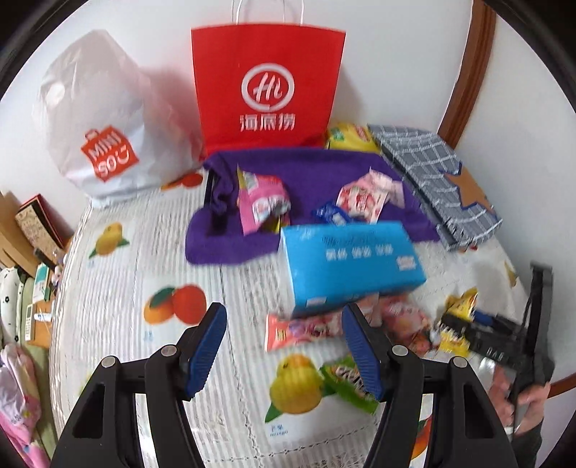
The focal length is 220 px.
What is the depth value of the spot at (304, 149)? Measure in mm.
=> About 378 millimetres.
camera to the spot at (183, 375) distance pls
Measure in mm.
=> About 65 millimetres.
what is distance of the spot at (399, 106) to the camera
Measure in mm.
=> About 435 millimetres.
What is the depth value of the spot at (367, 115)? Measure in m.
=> About 0.452 metres.
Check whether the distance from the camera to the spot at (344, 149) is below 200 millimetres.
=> Nope.
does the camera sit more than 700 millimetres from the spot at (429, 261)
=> Nope.
